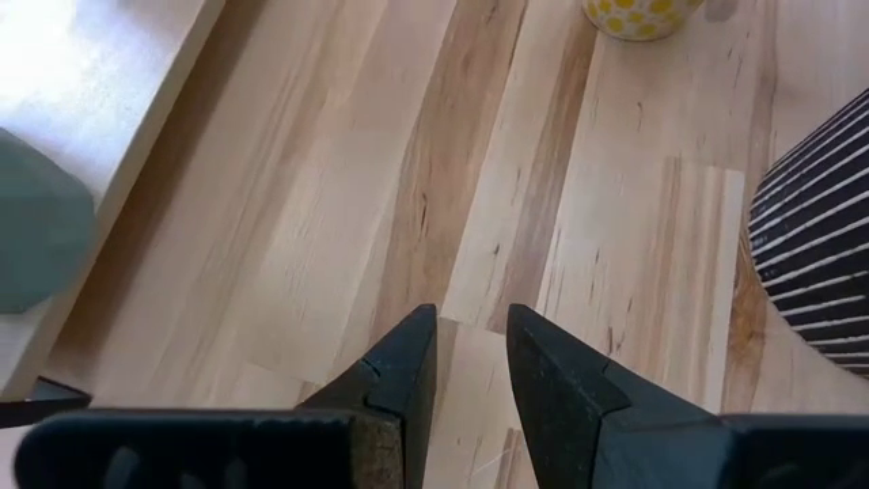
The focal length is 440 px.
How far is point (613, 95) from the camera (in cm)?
24.5
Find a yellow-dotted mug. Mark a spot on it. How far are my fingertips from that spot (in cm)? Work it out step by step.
Where the fingertips would meet: at (478, 325), depth ≈ 11.0 cm
Yellow-dotted mug: at (632, 19), depth ≈ 23.1 cm
Forward = object depth − fingertip depth = 23.1 − 11.0 = 12.1 cm
Right of the fingertips ≈ 9.3 cm
Down from the fingertips ≈ -14.1 cm
Straight-line distance = √(forward² + right² + down²) = √(12.1² + 9.3² + (-14.1)²) = 20.8 cm
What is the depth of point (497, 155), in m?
0.241
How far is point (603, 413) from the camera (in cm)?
6.0
